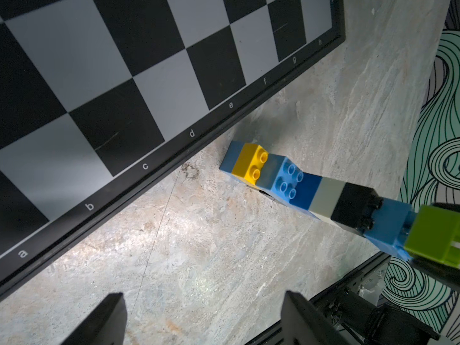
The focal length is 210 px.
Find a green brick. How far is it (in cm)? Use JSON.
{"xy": [432, 234], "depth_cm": 15.4}
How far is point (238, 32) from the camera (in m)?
0.153
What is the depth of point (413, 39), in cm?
39.1
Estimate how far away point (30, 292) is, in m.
0.156
